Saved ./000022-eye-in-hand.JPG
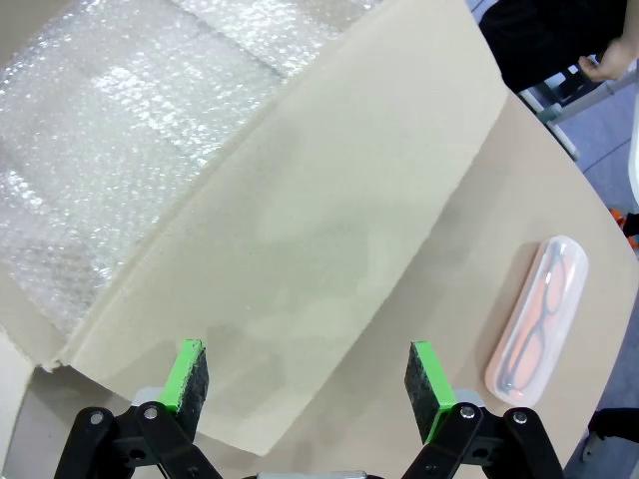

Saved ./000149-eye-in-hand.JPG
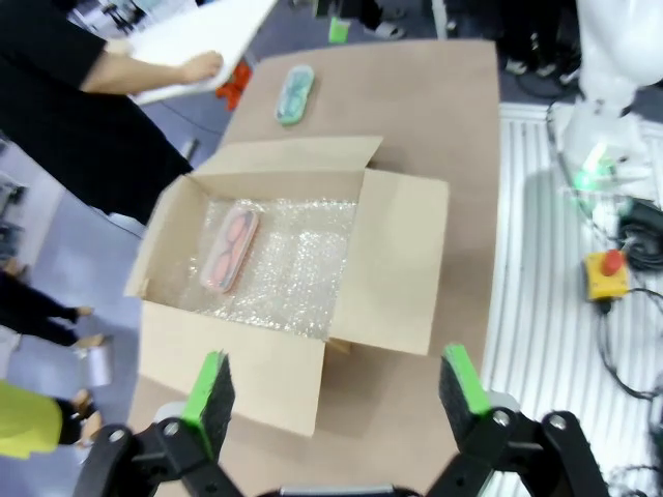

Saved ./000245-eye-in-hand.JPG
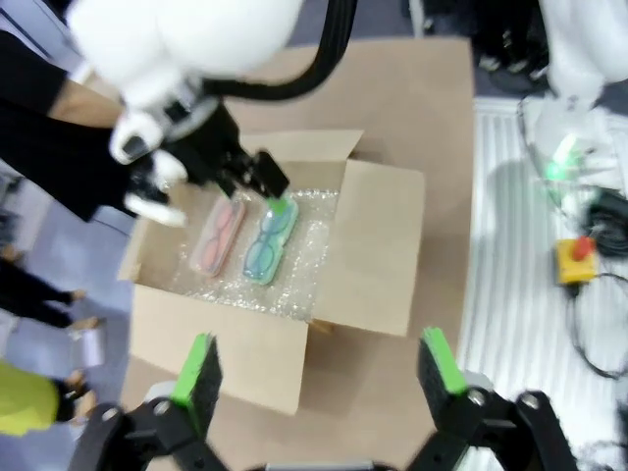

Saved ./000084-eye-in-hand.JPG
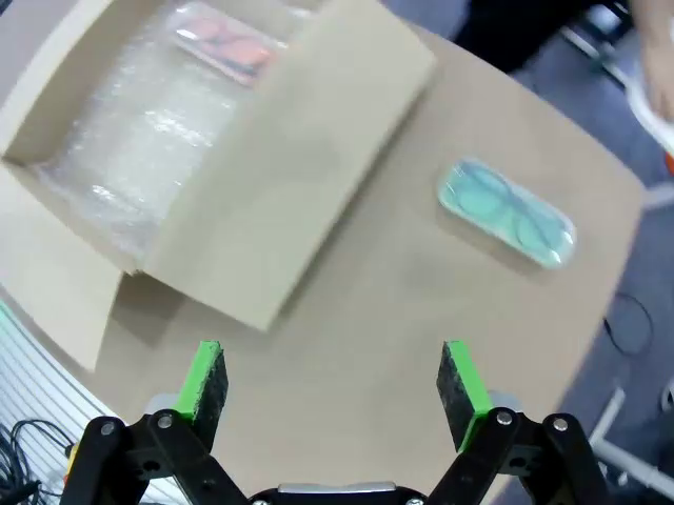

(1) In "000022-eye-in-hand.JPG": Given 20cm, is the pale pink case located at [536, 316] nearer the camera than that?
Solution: no
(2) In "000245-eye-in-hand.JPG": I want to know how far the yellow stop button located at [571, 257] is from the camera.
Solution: 53.3cm
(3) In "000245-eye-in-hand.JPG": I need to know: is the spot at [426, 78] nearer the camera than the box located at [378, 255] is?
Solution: no
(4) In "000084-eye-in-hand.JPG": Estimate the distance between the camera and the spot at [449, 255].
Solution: 38.4cm
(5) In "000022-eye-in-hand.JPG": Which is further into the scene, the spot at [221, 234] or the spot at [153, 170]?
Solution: the spot at [153, 170]
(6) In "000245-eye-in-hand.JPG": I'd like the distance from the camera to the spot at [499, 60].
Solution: 163.9cm
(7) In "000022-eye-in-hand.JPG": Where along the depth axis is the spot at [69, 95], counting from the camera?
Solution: 21.1cm
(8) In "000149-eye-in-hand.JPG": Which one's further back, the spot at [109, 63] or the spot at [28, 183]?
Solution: the spot at [28, 183]
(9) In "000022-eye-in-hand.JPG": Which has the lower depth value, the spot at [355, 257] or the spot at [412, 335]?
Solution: the spot at [355, 257]
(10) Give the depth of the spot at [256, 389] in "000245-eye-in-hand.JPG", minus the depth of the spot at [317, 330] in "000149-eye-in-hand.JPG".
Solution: -7.9cm
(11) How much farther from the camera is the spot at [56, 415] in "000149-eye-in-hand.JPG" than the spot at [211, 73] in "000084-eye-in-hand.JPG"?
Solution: 95.3cm
